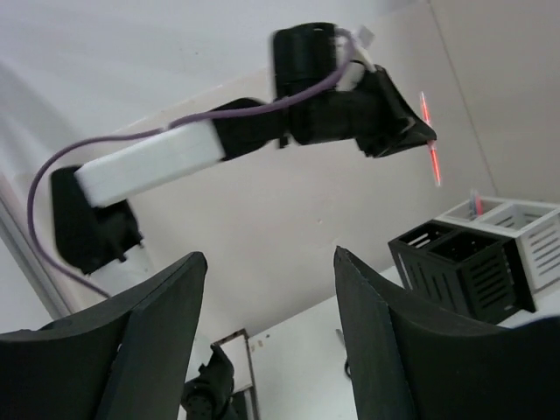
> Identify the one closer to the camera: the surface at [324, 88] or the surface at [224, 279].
The surface at [324, 88]
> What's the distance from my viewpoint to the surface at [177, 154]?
15.2 inches
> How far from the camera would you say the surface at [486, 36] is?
28.3 inches
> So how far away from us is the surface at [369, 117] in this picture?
15.4 inches
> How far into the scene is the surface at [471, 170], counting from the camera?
34.7 inches
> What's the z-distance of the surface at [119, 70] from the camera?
29.7 inches
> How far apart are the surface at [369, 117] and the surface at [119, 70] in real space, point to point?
24.4 inches
